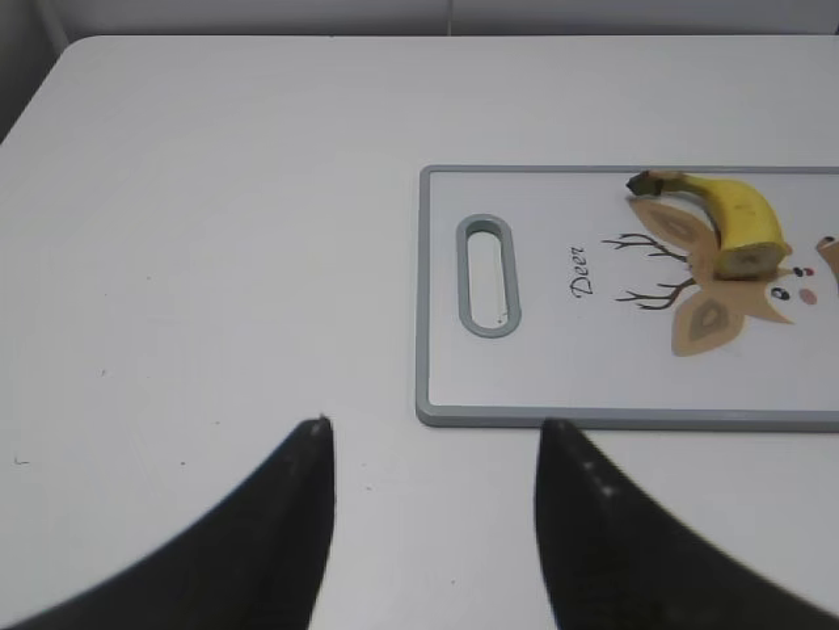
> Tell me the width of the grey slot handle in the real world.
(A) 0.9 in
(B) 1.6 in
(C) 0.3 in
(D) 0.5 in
(B) 1.6 in
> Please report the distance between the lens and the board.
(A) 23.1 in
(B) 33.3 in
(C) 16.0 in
(C) 16.0 in
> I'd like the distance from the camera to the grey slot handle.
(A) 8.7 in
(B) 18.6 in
(B) 18.6 in
